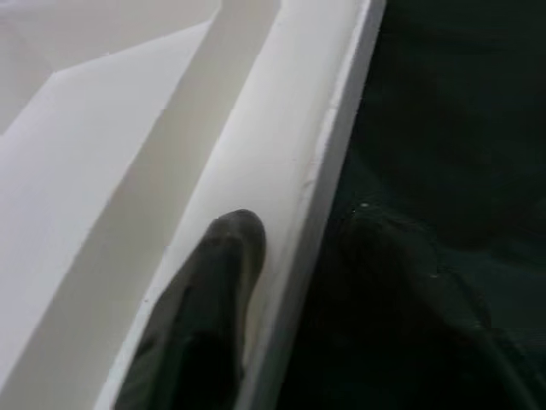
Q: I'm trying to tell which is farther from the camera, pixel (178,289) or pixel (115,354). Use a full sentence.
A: As for pixel (178,289) and pixel (115,354), the farther away is pixel (115,354).
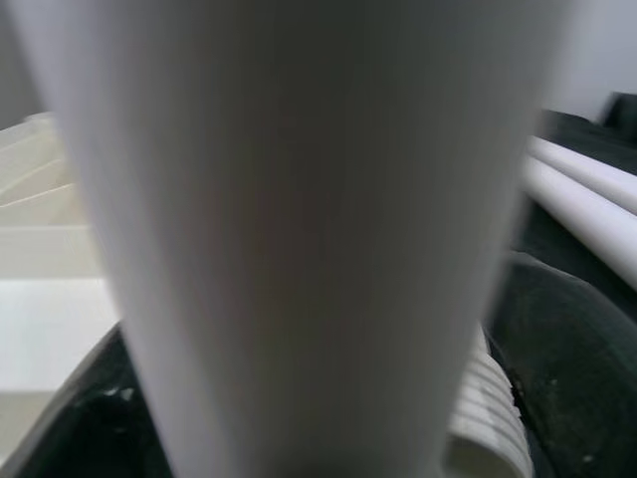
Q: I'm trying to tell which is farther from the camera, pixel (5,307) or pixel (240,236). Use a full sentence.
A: As for pixel (5,307) and pixel (240,236), the farther away is pixel (5,307).
